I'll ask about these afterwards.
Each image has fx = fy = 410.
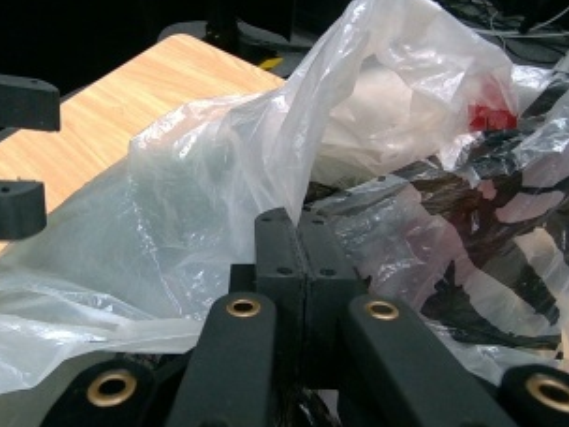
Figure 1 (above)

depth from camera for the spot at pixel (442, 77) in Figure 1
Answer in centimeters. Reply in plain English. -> Close to 16.8 centimetres.
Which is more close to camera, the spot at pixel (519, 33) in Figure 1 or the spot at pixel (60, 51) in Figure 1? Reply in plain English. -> The spot at pixel (60, 51) in Figure 1 is the nearer one.
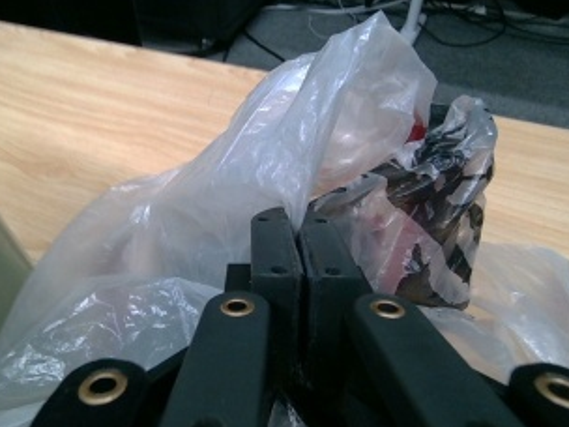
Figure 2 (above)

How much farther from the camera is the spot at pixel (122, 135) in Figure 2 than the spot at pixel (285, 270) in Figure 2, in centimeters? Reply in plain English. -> Something like 24.8 centimetres.
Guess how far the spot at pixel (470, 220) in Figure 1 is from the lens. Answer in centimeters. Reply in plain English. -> I'd say 15.3 centimetres.
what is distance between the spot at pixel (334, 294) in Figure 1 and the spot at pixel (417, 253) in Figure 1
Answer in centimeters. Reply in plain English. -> It's about 8.4 centimetres.
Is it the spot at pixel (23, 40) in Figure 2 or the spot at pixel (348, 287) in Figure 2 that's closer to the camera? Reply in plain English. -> Closer: the spot at pixel (348, 287) in Figure 2
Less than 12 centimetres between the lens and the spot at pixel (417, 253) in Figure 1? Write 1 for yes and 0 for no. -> 0
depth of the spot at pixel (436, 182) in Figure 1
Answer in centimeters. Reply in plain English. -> The depth is 14.3 centimetres.
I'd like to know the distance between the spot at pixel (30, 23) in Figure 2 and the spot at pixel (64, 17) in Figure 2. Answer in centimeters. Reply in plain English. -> 12.0 centimetres or so.
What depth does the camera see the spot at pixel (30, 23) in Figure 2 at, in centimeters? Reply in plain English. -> About 132.7 centimetres.
